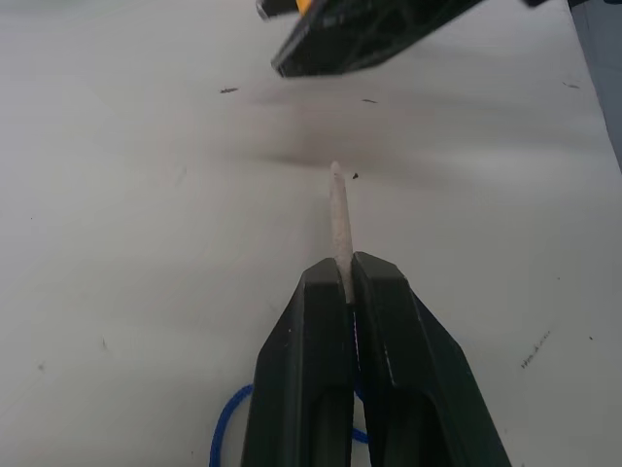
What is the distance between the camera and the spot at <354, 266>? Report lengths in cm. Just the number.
9.3

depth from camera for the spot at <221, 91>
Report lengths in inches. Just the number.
6.5

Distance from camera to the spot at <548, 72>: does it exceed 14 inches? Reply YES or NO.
NO.

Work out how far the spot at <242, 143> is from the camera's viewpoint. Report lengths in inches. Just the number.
5.8

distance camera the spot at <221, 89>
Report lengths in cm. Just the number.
16.5

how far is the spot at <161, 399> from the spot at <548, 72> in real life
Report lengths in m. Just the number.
0.208

